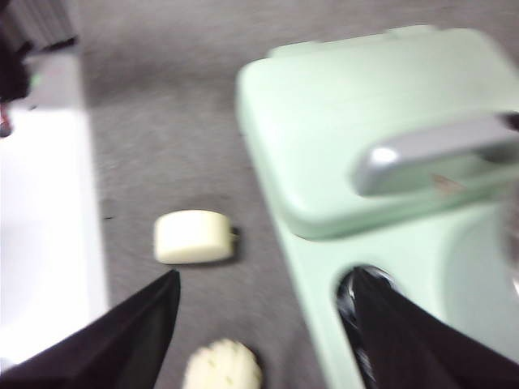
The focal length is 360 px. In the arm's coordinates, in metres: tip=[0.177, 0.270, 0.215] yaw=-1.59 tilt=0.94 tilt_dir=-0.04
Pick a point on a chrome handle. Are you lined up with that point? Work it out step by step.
Chrome handle: at (431, 143)
Where the gripper would land, going straight down: (256, 361)
Gap right in the picture ~ 0.109 m
Gap up in the picture ~ 0.115 m
Picture right, in the arm's axes = (cos(yaw), sin(yaw)) = (cos(-1.59), sin(-1.59)) = (-0.019, -1.000)
Picture up, in the arm's axes = (-sin(yaw), cos(yaw)) = (1.000, -0.019)
Move = gap right * picture right + gap up * picture up = 0.109 * (-0.019, -1.000) + 0.115 * (1.000, -0.019) = (0.113, -0.111) m
Target = tip + move = (0.177, 0.270) + (0.113, -0.111) = (0.290, 0.159) m
Length of the move = sqrt(0.113**2 + (-0.111)**2) = 0.158 m
Lined up (within 0.02 m)? 0.158 >= 0.02, so no
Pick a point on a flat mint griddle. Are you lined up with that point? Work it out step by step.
Flat mint griddle: at (365, 113)
Where the gripper would land, going straight down: (256, 361)
Gap right in the picture ~ 0.083 m
Gap up in the picture ~ 0.174 m
Picture right, in the arm's axes = (cos(yaw), sin(yaw)) = (cos(-1.59), sin(-1.59)) = (-0.019, -1.000)
Picture up, in the arm's axes = (-sin(yaw), cos(yaw)) = (1.000, -0.019)
Move = gap right * picture right + gap up * picture up = 0.083 * (-0.019, -1.000) + 0.174 * (1.000, -0.019) = (0.172, -0.086) m
Target = tip + move = (0.177, 0.270) + (0.172, -0.086) = (0.349, 0.184) m
Length of the move = sqrt(0.172**2 + (-0.086)**2) = 0.192 m
Lined up (within 0.02 m)? 0.192 >= 0.02, so no
